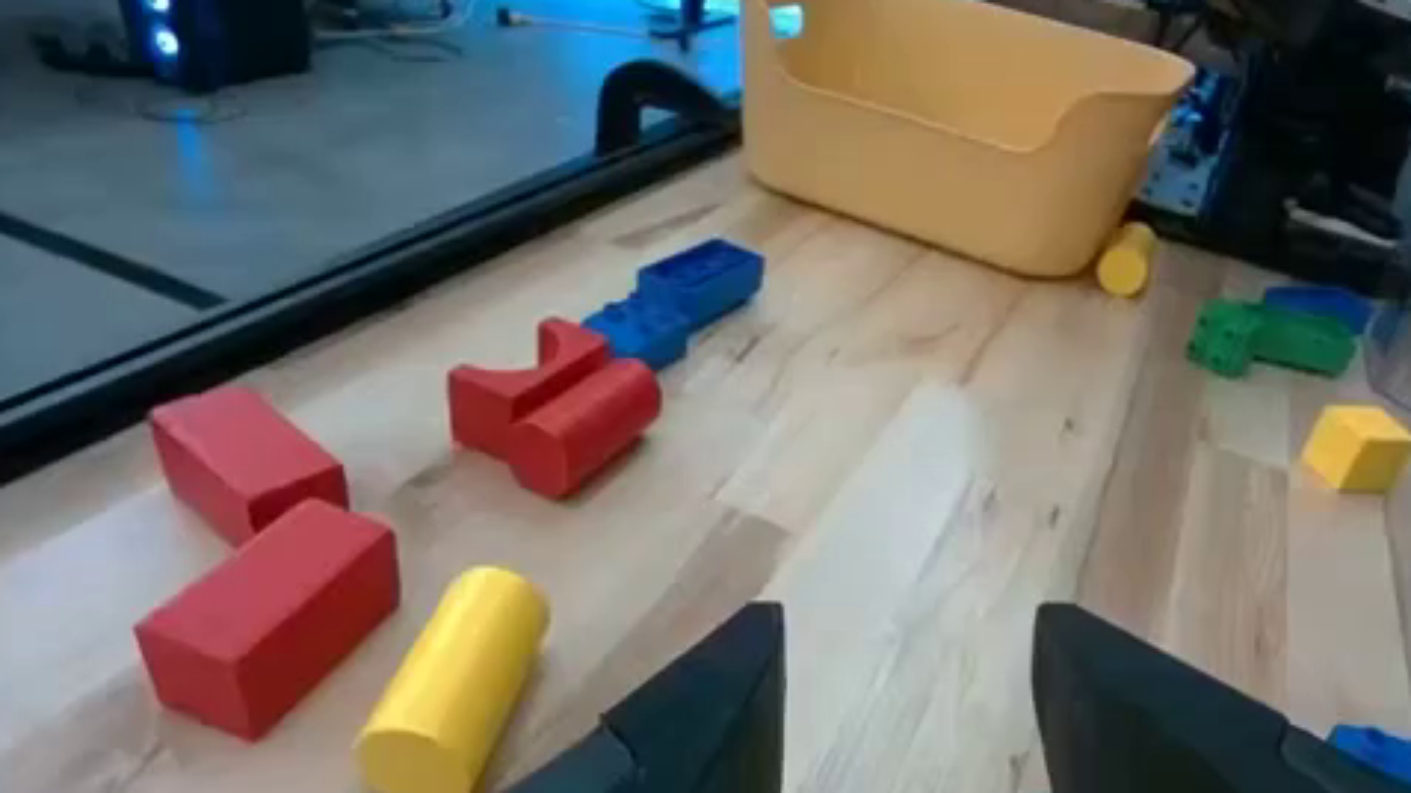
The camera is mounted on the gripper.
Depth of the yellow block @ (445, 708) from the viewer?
Estimated at 23.4 centimeters.
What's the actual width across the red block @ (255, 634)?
Best guess: 4.0 centimeters.
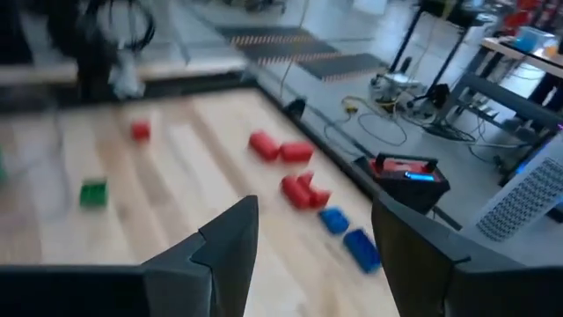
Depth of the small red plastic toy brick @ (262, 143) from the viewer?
Estimated at 56.4 centimeters.
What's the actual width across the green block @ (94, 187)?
Best guess: 3.6 centimeters.
